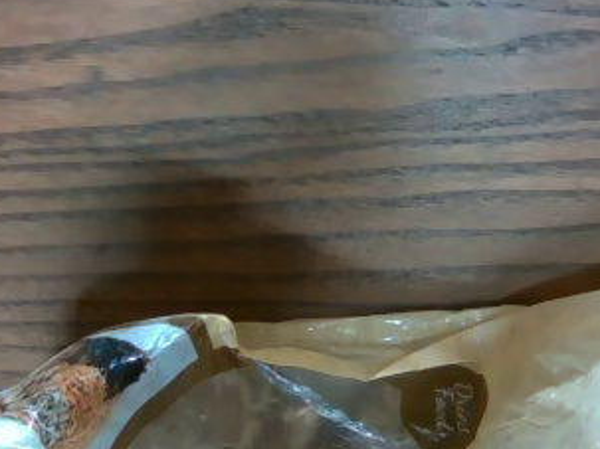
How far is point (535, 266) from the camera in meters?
0.165

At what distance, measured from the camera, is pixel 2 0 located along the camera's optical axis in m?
0.160

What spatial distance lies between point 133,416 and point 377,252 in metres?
0.072

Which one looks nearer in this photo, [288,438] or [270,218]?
[288,438]

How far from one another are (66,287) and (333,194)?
0.253 ft

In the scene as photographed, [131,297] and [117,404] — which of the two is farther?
[131,297]

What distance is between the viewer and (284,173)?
0.538 feet

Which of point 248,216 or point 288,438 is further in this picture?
point 248,216

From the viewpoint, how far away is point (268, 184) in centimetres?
16.5

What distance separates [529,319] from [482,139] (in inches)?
1.78

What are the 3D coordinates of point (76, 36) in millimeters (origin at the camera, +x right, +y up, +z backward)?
(-55, 46, -161)

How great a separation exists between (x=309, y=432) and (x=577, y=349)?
6.2 cm

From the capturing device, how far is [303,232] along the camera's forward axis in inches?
6.57

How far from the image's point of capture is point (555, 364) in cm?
14.0

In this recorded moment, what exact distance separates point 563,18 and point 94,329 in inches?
5.65

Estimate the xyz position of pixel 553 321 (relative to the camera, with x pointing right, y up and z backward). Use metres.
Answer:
(0.058, -0.022, -0.146)

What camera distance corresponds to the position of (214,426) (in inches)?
5.58

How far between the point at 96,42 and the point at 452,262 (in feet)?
0.345

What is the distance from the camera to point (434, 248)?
166mm

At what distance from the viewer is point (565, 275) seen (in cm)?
16.5

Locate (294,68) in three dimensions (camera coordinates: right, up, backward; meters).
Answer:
(-0.001, 0.038, -0.159)
